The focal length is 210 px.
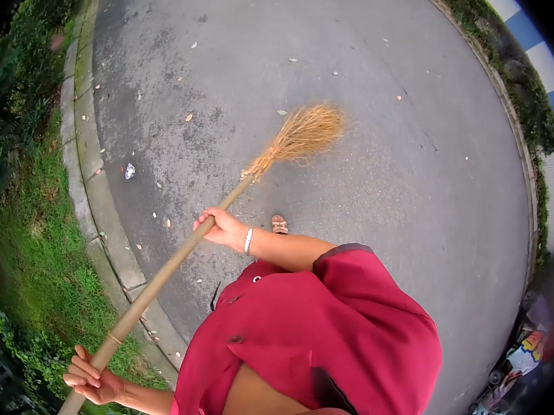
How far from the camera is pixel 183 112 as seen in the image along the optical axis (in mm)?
1271

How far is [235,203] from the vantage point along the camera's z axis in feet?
4.286

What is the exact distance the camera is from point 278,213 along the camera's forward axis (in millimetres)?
1344

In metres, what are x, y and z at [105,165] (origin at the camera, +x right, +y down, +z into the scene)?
(-1.286, -0.327, 1.204)

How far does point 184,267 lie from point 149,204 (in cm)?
49.6

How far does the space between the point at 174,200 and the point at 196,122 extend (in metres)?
0.549

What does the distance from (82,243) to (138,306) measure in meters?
1.503

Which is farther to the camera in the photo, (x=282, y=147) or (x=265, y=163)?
(x=282, y=147)

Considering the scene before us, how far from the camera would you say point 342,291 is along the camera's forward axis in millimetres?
243

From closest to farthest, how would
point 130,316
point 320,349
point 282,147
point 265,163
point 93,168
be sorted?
point 320,349
point 130,316
point 265,163
point 282,147
point 93,168

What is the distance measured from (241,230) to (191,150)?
3.461ft

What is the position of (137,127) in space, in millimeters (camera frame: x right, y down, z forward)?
(-999, -587, 1219)

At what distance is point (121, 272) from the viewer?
125.6 cm

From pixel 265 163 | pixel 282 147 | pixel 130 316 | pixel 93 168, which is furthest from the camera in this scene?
pixel 93 168

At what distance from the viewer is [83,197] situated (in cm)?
113.4

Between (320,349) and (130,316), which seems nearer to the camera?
(320,349)

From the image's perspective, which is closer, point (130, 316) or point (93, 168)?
point (130, 316)

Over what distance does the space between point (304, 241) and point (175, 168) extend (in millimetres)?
1199

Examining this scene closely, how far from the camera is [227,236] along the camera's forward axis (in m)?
0.452

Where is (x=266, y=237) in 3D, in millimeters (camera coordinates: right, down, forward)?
(-20, 59, 415)

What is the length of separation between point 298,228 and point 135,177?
117.3 cm

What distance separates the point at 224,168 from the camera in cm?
130.1

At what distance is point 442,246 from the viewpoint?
133.9 centimetres
